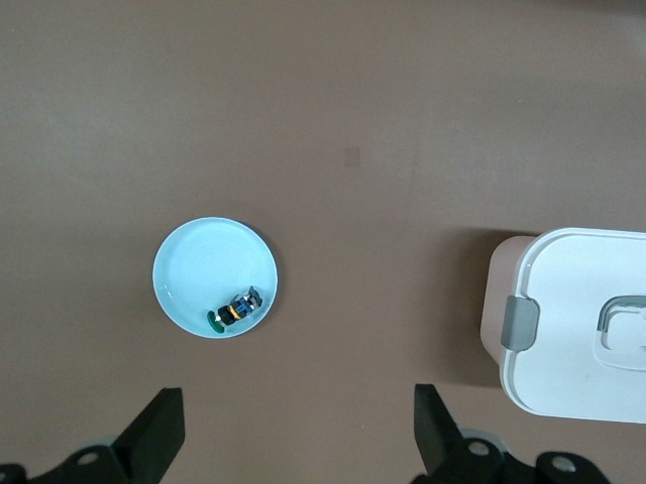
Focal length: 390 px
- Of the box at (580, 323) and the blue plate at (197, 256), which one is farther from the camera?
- Farther: the blue plate
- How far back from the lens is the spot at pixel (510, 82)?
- 57 centimeters, roughly.
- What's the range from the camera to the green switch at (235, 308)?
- That's 57 centimeters.
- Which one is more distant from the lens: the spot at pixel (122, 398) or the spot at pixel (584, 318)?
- That's the spot at pixel (122, 398).
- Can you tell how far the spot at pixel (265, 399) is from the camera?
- Depth: 63 centimeters.
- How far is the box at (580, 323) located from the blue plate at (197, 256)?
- About 52 centimeters.
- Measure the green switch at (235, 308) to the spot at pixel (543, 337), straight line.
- Roughly 40 centimeters.
